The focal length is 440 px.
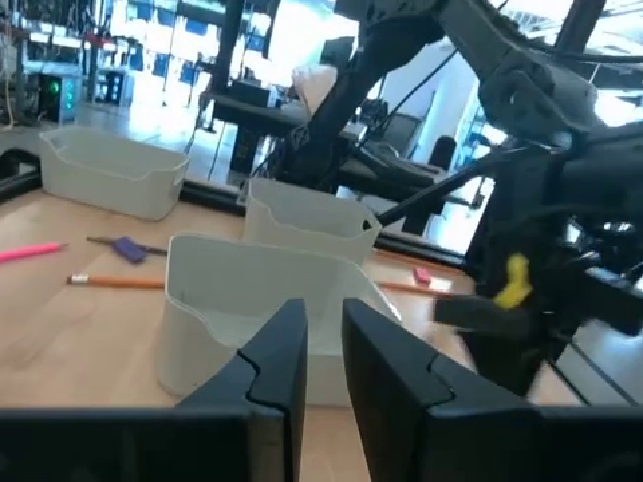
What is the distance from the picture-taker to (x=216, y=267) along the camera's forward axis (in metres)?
0.430

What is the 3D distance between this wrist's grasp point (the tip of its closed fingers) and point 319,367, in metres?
0.261

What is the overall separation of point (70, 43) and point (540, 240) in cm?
487.3

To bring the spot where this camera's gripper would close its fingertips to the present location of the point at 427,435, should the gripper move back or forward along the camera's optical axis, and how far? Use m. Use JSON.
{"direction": "back", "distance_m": 0.050}

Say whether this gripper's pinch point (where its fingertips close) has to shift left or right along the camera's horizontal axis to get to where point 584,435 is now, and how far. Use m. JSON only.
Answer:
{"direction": "right", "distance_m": 0.021}

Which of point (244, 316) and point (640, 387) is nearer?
point (244, 316)

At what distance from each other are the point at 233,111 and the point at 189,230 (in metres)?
0.668

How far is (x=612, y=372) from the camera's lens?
289.1 cm

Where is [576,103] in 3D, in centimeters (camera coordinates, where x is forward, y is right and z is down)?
(33.5, 18.7, -10.1)

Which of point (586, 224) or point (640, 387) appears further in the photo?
point (640, 387)

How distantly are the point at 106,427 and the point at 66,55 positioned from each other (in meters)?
5.016

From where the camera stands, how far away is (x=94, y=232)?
0.529 m

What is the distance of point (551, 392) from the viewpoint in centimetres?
50.2

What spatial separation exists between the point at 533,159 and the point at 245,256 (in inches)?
10.56

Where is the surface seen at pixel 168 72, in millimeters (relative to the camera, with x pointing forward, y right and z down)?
(4171, -1518, -1661)

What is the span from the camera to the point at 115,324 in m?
0.377

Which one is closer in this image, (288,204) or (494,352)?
(494,352)

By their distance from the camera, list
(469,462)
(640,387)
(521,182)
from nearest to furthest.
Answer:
(469,462) < (521,182) < (640,387)

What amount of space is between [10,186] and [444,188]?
0.674 m

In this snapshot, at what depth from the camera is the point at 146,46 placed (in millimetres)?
4081

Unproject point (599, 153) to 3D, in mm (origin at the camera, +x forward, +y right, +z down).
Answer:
(302, 184, -58)

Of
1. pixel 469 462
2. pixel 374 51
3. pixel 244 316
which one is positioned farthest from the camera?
pixel 374 51

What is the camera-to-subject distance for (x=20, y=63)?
12.450 ft

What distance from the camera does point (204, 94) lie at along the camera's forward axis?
1.208m

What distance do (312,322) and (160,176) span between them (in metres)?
0.303

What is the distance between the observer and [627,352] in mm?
3276

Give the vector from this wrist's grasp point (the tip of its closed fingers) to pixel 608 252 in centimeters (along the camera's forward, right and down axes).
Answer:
(19.9, 19.3, -1.2)
